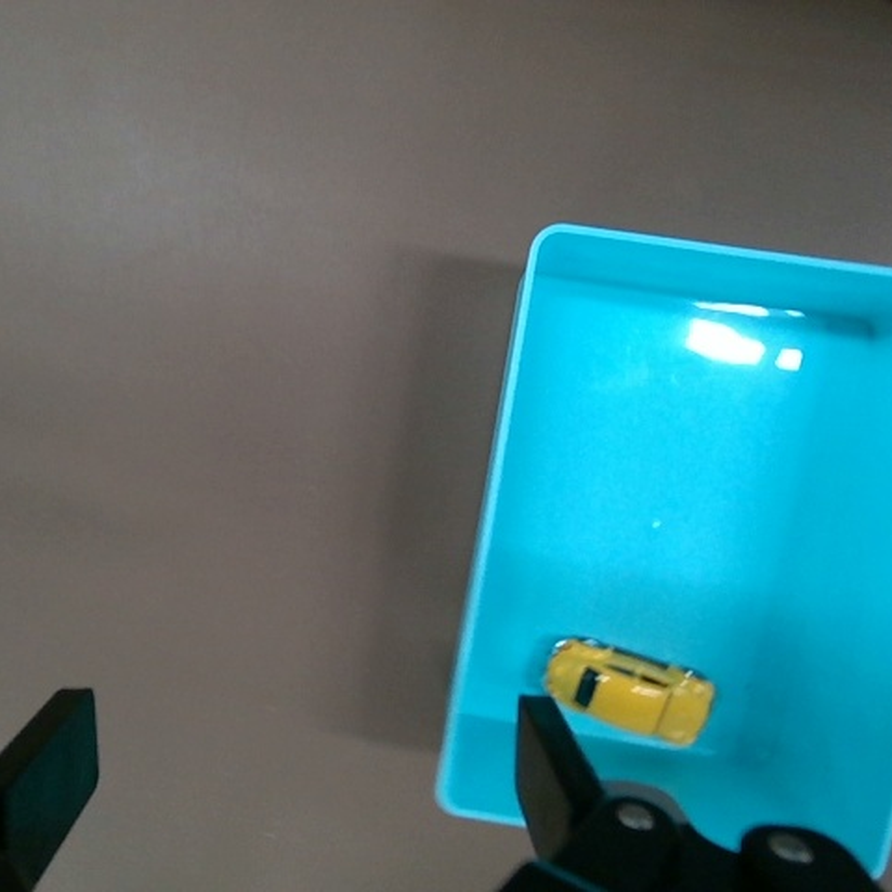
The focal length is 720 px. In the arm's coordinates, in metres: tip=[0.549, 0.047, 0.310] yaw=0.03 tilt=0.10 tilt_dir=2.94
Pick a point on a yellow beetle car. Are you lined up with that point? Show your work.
Yellow beetle car: pixel (642, 695)
Going straight down, the gripper lands at: (383, 494)
Error right in the image ≈ 0.160 m
Error up in the image ≈ -0.123 m
Image right, in the arm's axes = (cos(yaw), sin(yaw)) = (cos(0.03), sin(0.03)) = (1.000, 0.030)
Image up, in the arm's axes = (-sin(yaw), cos(yaw)) = (-0.030, 1.000)
Move = error right × image right + error up × image up = 0.160 × (1.000, 0.030) + (-0.123) × (-0.030, 1.000) = (0.164, -0.118) m
New position = tip + move = (0.549, 0.047) + (0.164, -0.118) = (0.713, -0.071) m
Length of the move = √(0.164² + (-0.118)²) = 0.202 m
Lined up (within 0.02 m)? 0.202 ≥ 0.02, so no
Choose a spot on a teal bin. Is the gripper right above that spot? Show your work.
Teal bin: pixel (716, 500)
Going straight down, the gripper lands at: (383, 494)
Error right in the image ≈ 0.213 m
Error up in the image ≈ -0.005 m
Image right, in the arm's axes = (cos(yaw), sin(yaw)) = (cos(0.03), sin(0.03)) = (1.000, 0.030)
Image up, in the arm's axes = (-sin(yaw), cos(yaw)) = (-0.030, 1.000)
Move = error right × image right + error up × image up = 0.213 × (1.000, 0.030) + (-0.005) × (-0.030, 1.000) = (0.213, 0.001) m
New position = tip + move = (0.549, 0.047) + (0.213, 0.001) = (0.762, 0.048) m
Length of the move = √(0.213² + 0.001²) = 0.213 m
Lined up (within 0.02 m)? 0.213 ≥ 0.02, so no
